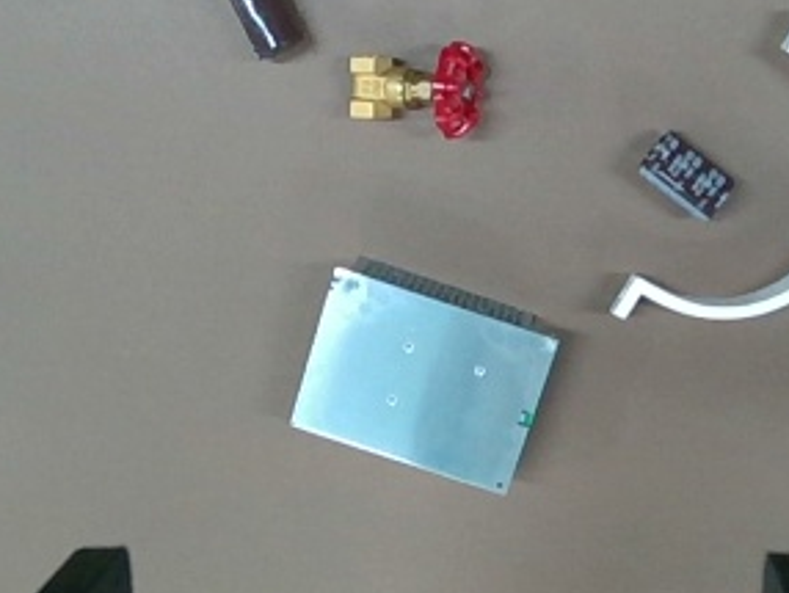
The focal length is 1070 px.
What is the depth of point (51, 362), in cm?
64.8
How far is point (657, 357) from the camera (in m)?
0.628
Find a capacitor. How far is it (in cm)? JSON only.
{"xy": [263, 4], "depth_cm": 57.9}
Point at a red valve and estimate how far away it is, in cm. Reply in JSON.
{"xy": [459, 86], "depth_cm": 56.6}
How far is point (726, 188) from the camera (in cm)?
58.3
